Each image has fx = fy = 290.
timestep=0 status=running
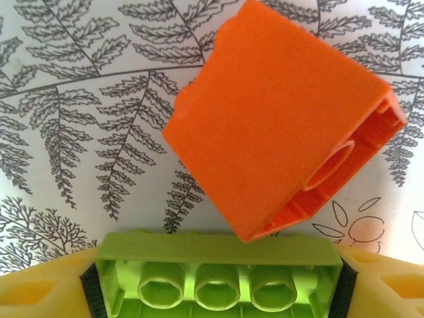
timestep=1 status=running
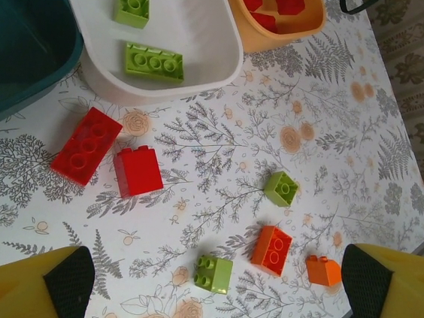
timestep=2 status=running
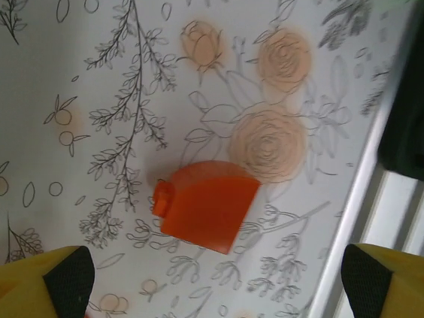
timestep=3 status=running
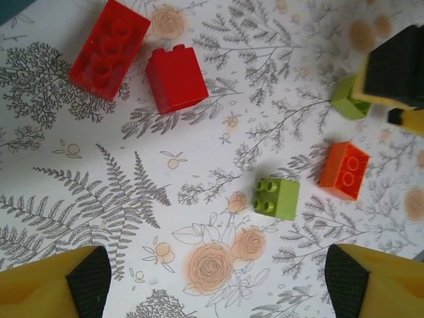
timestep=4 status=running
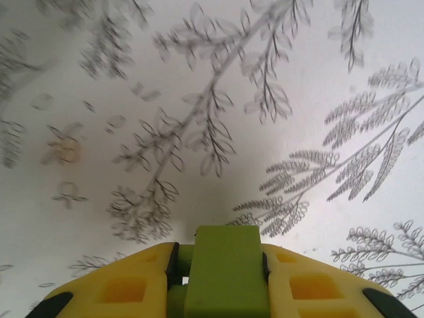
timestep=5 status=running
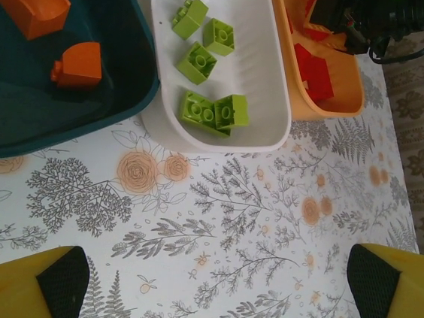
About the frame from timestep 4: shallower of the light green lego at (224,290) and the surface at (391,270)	the light green lego at (224,290)
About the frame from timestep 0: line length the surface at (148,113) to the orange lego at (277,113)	3.8cm
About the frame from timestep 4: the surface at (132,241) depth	11.0cm
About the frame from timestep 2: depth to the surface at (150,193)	13.6cm
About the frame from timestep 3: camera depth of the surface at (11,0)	16.8cm
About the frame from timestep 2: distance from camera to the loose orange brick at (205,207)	10.9cm
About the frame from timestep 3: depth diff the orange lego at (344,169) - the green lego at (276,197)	4.1cm
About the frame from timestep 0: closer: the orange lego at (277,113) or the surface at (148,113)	the orange lego at (277,113)
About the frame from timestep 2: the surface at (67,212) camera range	13.0cm
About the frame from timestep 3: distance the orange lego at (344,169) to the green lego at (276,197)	8.6cm
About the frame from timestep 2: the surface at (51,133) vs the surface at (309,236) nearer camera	the surface at (51,133)
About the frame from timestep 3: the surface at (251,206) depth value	25.8cm
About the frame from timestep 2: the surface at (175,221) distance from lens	10.7cm
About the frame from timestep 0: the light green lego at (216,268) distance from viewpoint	8.1cm
